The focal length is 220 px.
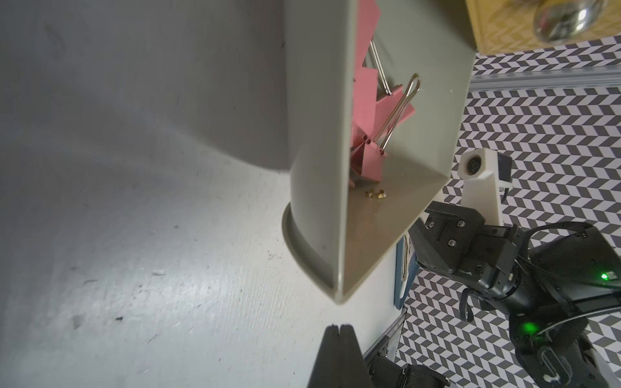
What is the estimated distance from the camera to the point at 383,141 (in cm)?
19.1

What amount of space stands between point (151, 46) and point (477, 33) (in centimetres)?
17.6

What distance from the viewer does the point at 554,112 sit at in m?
0.602

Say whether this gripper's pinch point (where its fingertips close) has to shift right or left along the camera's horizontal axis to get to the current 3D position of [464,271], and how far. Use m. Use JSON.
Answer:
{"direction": "right", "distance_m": 0.129}

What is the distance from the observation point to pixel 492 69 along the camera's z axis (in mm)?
624

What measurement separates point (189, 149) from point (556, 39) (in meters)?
0.180

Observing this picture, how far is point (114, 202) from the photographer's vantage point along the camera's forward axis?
0.294ft

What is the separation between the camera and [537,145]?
615 millimetres

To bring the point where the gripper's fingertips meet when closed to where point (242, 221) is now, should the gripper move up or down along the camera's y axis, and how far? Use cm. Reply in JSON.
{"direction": "up", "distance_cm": 4.1}

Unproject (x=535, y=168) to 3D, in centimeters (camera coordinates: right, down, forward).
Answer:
(58.6, -10.6, 61.4)

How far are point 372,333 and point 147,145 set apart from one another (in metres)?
0.507

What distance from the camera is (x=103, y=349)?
0.097 metres

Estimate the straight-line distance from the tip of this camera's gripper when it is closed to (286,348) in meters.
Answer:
0.154

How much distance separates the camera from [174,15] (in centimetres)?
9.1

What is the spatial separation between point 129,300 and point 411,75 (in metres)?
0.244

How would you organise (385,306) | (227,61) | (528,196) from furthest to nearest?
(528,196)
(385,306)
(227,61)

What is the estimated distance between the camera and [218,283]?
0.453 feet

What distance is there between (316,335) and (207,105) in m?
0.253

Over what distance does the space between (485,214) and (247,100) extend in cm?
25.7

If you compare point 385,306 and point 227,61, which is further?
point 385,306

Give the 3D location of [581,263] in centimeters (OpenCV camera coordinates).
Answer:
(24.4, 4.9, 20.8)

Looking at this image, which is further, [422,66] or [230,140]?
[422,66]

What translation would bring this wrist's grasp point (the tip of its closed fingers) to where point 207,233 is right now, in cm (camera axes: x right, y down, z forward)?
(-7.0, -3.6, 2.9)

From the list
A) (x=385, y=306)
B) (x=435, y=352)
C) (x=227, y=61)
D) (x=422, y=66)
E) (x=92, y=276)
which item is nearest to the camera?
(x=92, y=276)

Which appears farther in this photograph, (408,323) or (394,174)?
(408,323)

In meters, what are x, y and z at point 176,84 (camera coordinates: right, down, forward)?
(-0.067, -0.051, 0.096)

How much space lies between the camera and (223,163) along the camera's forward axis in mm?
123
